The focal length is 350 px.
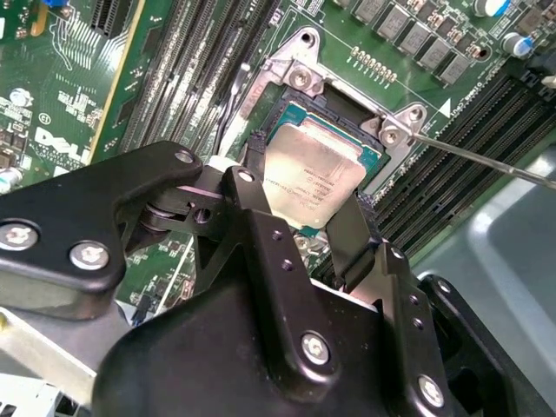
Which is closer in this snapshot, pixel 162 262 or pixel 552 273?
pixel 552 273

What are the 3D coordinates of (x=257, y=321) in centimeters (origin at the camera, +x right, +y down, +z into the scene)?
(-0.4, 2.3, 6.9)

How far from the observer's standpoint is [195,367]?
55 mm

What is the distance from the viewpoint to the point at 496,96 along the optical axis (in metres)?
0.14

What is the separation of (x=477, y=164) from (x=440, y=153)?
1.8 centimetres

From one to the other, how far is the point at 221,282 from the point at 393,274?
0.05 m

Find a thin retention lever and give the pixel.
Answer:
[486,161]

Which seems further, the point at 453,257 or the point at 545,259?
the point at 453,257

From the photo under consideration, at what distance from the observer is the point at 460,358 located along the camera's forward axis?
96 millimetres

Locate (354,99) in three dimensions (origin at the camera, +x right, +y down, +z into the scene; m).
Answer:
(0.031, -0.043, 0.138)

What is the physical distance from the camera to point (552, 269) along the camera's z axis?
0.445ft

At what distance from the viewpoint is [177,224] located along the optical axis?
0.10m

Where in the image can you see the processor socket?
(300, 78)

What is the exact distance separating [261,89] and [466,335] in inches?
4.47

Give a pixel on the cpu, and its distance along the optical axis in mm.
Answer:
(316, 170), 144 mm

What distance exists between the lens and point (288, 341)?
60 mm

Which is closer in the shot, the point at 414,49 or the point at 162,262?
the point at 414,49

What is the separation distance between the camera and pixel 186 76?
0.455ft

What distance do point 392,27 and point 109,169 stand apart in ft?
0.35

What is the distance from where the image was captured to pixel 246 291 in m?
0.07
